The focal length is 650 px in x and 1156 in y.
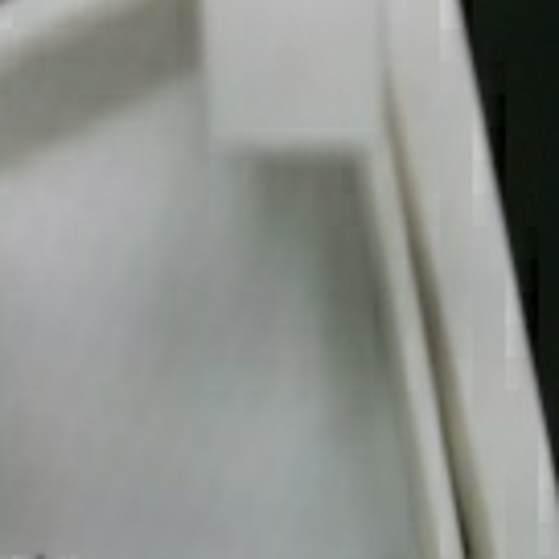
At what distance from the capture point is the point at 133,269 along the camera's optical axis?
196 millimetres

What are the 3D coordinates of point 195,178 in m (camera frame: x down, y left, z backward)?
(-0.017, 0.025, -0.195)

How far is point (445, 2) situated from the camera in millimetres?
170

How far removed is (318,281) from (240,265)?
0.080 feet

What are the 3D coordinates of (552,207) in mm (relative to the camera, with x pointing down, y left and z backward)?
(-13, -87, -207)

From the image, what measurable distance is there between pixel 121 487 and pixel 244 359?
0.044m

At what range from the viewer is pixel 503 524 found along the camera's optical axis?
0.183 metres

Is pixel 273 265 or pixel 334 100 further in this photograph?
pixel 273 265

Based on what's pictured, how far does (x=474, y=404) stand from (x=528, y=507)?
23mm

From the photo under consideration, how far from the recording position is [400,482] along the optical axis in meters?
0.207

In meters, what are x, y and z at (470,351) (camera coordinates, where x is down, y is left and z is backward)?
(0.011, -0.053, -0.178)

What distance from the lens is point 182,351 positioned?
199 mm

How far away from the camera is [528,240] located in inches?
8.14

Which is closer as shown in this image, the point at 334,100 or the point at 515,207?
the point at 334,100

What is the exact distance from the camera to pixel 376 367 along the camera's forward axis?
203 mm

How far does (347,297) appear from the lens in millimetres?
201

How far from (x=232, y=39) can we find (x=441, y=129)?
81 millimetres

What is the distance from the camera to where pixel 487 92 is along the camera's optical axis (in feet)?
0.663

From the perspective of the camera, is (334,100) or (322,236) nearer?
(334,100)

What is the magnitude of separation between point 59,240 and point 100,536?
0.173 feet

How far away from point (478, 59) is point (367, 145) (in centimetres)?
10.4
